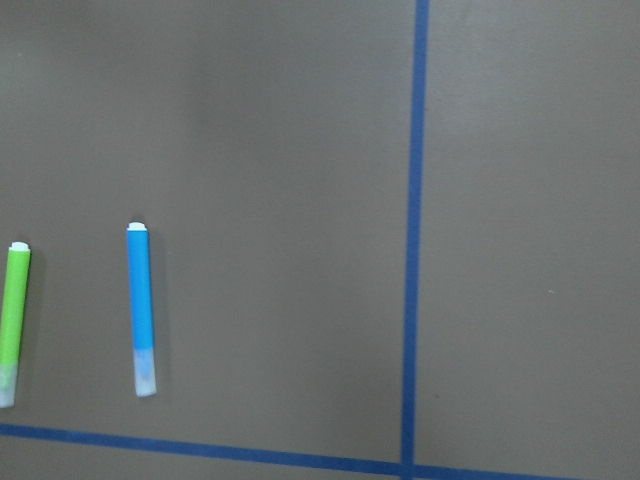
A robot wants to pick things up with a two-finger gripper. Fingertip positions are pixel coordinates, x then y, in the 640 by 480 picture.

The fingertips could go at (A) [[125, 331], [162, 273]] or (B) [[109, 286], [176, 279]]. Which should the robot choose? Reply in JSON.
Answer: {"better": "B", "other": "slips"}

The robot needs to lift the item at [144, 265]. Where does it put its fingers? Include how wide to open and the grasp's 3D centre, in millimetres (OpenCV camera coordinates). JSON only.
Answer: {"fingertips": [[122, 307], [165, 306]], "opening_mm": 36, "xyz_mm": [-142, 55, 371]}

